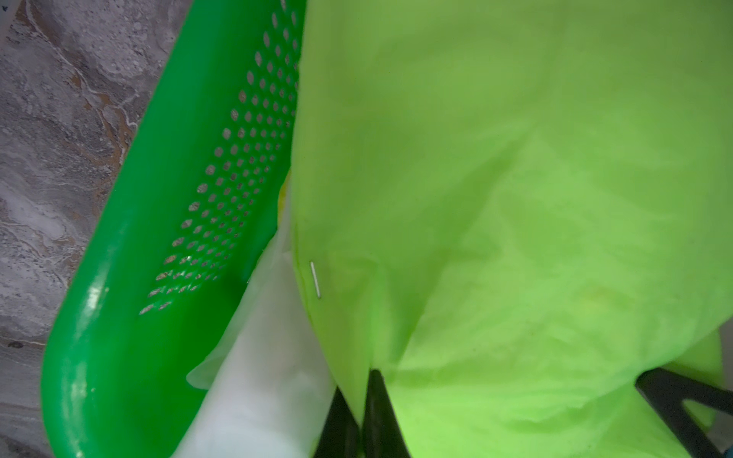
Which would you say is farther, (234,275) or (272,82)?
(234,275)

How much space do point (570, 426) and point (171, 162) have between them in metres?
0.209

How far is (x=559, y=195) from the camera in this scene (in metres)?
0.106

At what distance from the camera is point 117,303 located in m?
0.088

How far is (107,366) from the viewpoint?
9.8cm

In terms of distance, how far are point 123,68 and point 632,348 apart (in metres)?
0.303

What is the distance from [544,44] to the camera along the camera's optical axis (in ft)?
0.326

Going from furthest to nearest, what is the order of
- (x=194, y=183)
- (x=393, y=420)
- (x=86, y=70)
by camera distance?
(x=86, y=70) > (x=194, y=183) > (x=393, y=420)

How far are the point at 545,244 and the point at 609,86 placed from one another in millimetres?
63

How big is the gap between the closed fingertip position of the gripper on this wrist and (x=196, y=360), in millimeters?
94

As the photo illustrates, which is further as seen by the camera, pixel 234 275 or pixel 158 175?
pixel 234 275

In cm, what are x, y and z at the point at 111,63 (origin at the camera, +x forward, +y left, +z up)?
(14.7, 14.4, 9.1)

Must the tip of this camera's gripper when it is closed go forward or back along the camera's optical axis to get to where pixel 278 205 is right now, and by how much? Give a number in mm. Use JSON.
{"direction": "forward", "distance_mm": 24}

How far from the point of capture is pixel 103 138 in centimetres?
15.2

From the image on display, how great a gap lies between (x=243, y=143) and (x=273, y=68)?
32 mm

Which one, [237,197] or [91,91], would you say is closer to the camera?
[237,197]

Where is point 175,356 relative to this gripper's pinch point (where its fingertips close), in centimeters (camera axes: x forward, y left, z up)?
(2.9, 9.1, -0.6)

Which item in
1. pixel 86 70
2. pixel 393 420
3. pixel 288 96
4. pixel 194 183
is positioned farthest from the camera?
pixel 86 70

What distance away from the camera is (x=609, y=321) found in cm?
11.8

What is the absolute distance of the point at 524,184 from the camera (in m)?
0.105

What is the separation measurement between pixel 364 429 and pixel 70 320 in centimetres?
9.7

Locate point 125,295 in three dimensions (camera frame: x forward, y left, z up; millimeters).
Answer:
(89, 82, -21)

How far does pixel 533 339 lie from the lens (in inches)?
4.57

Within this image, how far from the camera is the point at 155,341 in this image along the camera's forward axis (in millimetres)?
115

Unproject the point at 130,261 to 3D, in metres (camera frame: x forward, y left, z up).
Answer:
(0.086, 0.078, -0.009)

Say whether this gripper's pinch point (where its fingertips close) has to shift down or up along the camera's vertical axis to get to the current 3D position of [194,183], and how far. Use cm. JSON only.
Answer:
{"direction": "up", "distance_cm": 6.7}

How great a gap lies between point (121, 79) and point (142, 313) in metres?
0.135
